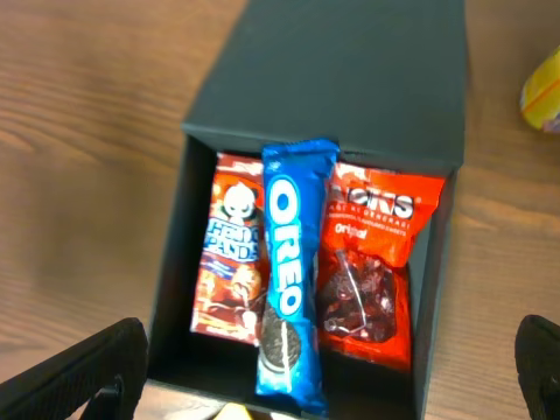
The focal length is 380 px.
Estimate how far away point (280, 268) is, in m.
0.24
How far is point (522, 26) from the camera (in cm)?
33.0
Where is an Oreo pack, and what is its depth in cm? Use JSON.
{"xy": [299, 162], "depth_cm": 25.5}
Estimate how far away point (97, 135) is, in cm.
36.6
